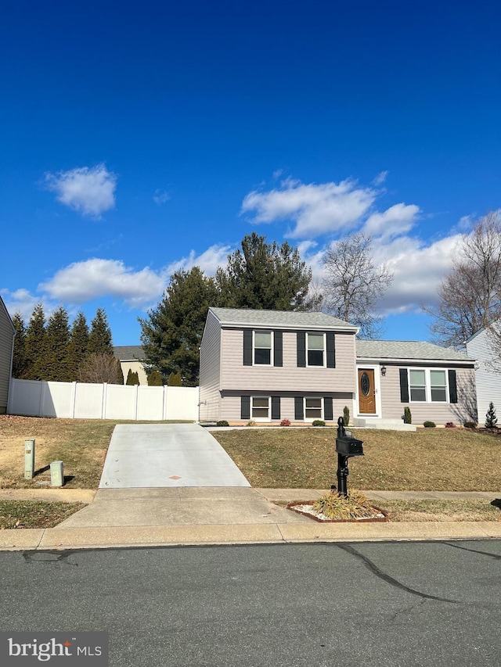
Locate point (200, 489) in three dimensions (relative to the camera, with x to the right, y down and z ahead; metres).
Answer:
(-1.05, 3.29, 10.73)

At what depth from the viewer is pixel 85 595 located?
195 inches

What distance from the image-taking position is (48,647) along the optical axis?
3.83m

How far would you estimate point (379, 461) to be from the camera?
14.3 metres

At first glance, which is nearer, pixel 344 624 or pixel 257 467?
pixel 344 624

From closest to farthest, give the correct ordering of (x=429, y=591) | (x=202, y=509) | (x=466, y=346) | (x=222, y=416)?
(x=429, y=591) < (x=202, y=509) < (x=222, y=416) < (x=466, y=346)

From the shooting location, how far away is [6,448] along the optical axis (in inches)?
546

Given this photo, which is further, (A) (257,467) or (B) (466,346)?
(B) (466,346)

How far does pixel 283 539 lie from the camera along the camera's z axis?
751 cm

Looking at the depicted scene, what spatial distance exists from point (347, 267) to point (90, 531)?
36.9 metres

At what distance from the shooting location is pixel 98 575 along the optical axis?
562 cm

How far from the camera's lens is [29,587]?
515cm

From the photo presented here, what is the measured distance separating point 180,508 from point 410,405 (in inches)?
701

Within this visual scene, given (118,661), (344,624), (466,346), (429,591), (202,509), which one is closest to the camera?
(118,661)

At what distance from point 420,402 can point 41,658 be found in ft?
76.0

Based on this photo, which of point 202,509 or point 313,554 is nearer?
point 313,554

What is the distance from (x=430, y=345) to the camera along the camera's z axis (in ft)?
90.2

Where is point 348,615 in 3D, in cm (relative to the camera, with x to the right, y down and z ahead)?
(88, 254, 458)

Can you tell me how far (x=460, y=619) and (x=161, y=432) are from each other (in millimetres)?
14655

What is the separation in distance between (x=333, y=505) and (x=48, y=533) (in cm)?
456

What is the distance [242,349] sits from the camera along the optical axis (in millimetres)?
23250

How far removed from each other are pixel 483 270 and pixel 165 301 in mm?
24981

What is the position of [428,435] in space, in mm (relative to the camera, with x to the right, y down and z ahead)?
(6908, 3978, 19734)
